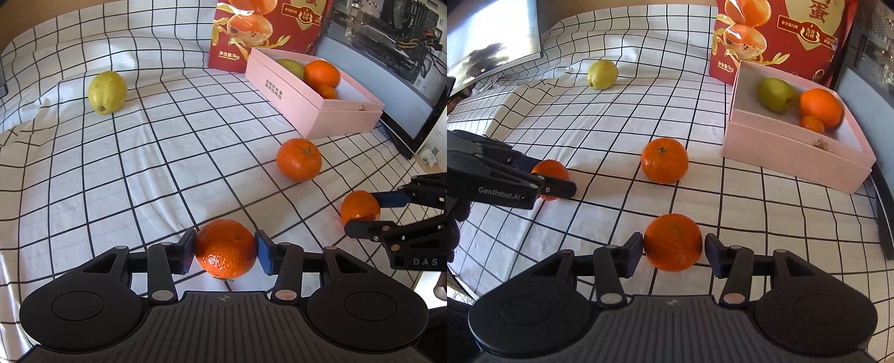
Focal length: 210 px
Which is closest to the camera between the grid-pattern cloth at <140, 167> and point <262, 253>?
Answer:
Between the grid-pattern cloth at <140, 167> and point <262, 253>, the one more in the foreground is point <262, 253>.
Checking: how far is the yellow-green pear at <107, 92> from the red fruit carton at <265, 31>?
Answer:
Straight-line distance, the yellow-green pear at <107, 92> to the red fruit carton at <265, 31>: 29.7 cm.
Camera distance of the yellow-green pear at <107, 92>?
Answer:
The estimated depth of the yellow-green pear at <107, 92> from the camera is 22.4 cm.
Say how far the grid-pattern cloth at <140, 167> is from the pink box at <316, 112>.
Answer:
The distance of the grid-pattern cloth at <140, 167> from the pink box at <316, 112> is about 22.3 cm.
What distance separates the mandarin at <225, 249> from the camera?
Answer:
The distance from the camera to the mandarin at <225, 249> is 12.4 cm.
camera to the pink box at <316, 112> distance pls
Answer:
From the viewpoint of this photo, the pink box at <316, 112> is 24.2 cm away.
